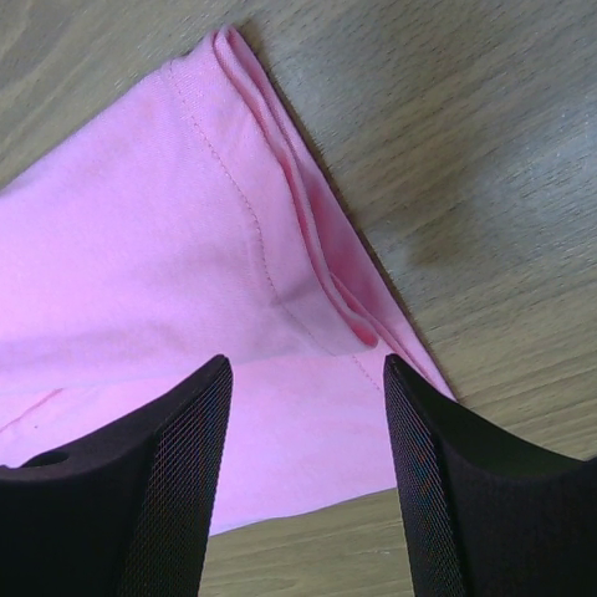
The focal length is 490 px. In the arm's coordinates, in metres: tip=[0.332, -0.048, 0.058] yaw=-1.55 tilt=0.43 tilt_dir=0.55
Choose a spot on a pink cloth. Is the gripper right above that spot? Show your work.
Pink cloth: at (178, 235)
Spot straight below the gripper: (326, 314)
Gap right in the picture ≈ -0.059 m
Gap up in the picture ≈ 0.023 m
Picture right, in the arm's axes = (cos(yaw), sin(yaw)) = (cos(-1.55), sin(-1.55)) = (0.021, -1.000)
Picture up, in the arm's axes = (-sin(yaw), cos(yaw)) = (1.000, 0.021)
Move = gap right * picture right + gap up * picture up = -0.059 * (0.021, -1.000) + 0.023 * (1.000, 0.021) = (0.022, 0.059) m
Target = tip + move = (0.332, -0.048) + (0.022, 0.059) = (0.354, 0.011) m
Length of the move = sqrt(0.022^2 + 0.059^2) = 0.063 m
Lined up (within 0.02 m)? 0.063 >= 0.02, so no
